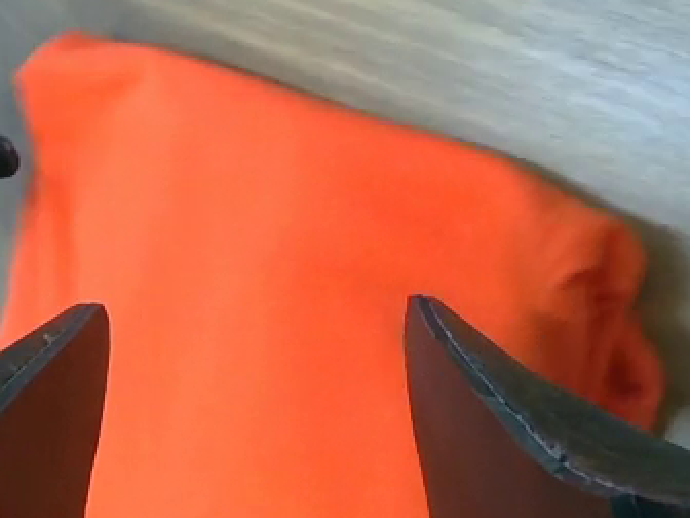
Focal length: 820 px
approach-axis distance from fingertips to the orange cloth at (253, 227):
6.7 centimetres
